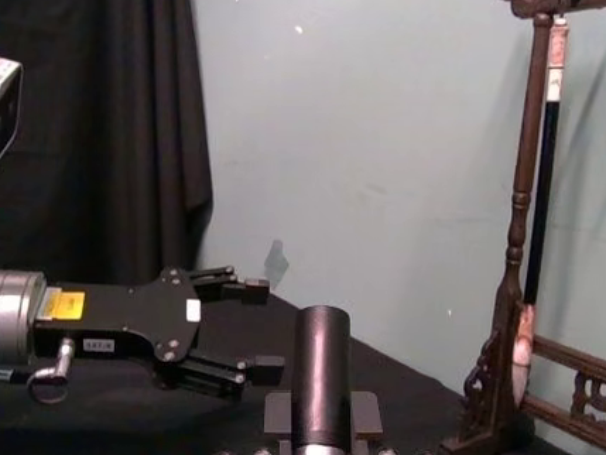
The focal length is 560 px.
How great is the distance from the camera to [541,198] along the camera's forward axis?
36.3 cm

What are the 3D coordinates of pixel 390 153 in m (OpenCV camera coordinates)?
(0.094, -0.079, 0.599)

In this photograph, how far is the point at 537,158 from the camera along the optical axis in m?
0.38

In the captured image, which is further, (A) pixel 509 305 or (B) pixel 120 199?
(B) pixel 120 199

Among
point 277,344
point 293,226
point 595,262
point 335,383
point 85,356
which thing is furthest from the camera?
point 293,226

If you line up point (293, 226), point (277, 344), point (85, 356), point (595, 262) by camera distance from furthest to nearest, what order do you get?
point (293, 226) > point (277, 344) > point (595, 262) > point (85, 356)

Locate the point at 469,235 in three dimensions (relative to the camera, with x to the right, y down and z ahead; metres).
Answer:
(0.154, 0.007, 0.517)

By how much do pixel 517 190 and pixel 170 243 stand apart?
716 millimetres

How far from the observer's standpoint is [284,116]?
767 mm

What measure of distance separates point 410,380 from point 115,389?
0.28 m

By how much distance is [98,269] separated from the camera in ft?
3.20

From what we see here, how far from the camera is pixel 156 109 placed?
944 mm

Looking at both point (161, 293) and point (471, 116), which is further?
point (471, 116)

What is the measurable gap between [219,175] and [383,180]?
416 mm

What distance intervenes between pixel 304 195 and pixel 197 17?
439mm

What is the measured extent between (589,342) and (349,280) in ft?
0.98

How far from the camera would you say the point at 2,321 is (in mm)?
307

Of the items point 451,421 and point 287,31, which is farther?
point 287,31

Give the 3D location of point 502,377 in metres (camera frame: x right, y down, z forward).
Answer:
(0.146, 0.110, 0.407)

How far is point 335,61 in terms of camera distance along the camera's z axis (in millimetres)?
664

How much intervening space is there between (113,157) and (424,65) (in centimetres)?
59.3

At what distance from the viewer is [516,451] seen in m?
0.43

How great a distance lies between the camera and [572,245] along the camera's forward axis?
0.43 m
